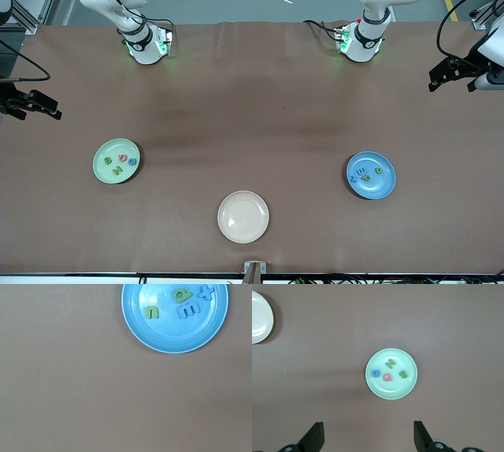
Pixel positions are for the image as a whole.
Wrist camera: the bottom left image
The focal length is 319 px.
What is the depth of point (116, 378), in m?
0.638
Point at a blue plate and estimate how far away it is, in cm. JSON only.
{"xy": [143, 335], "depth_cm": 60.8}
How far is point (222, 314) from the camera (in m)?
0.594
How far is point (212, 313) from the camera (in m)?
0.601
